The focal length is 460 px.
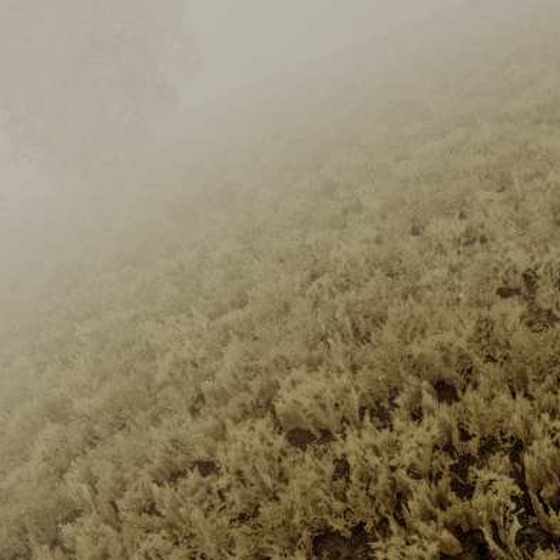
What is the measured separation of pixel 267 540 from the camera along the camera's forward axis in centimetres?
353

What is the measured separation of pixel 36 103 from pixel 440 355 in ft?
72.3

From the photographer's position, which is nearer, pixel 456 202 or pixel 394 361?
pixel 394 361

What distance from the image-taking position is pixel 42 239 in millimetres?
17499

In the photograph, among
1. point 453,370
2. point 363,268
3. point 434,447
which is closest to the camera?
point 434,447

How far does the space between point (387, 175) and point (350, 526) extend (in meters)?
7.50

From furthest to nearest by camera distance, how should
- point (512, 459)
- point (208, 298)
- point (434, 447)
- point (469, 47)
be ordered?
1. point (469, 47)
2. point (208, 298)
3. point (434, 447)
4. point (512, 459)

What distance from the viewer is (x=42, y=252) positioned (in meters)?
14.8

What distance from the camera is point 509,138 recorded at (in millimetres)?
8098

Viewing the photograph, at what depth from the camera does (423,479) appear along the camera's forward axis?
3.48 m

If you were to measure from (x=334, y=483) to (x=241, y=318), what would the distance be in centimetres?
326

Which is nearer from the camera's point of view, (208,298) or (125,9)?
(208,298)

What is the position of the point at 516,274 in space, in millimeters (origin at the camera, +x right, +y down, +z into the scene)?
(2755, -65, 5229)

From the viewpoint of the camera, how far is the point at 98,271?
11713 mm

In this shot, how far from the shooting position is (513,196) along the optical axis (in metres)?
6.95

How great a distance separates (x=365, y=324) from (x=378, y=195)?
143 inches

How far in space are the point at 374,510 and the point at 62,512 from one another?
3484 millimetres

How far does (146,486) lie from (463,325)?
346cm

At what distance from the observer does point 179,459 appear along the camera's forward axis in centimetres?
477

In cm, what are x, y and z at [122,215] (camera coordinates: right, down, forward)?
(-515, -211, 1529)

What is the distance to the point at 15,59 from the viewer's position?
20688mm

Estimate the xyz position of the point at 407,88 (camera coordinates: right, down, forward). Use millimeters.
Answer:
(4367, -6532, 15509)
